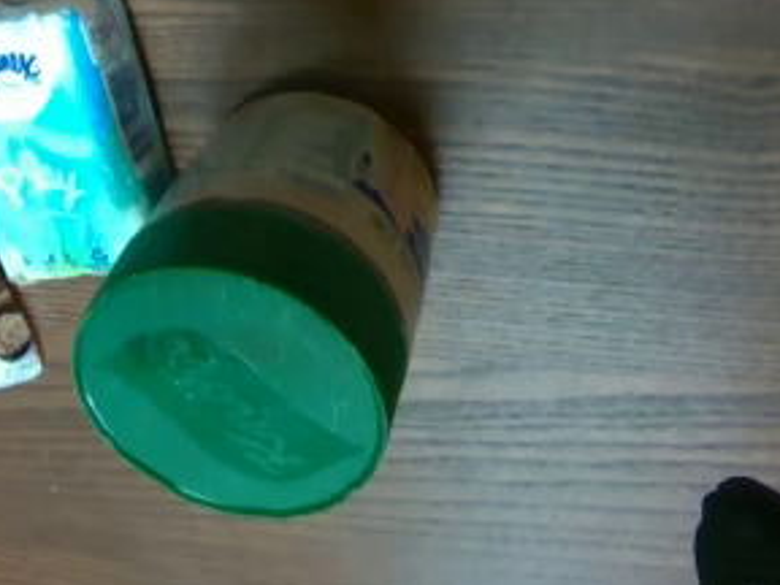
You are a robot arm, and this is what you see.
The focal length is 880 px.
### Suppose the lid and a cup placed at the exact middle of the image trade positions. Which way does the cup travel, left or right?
left

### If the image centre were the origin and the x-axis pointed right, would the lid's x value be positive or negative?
negative

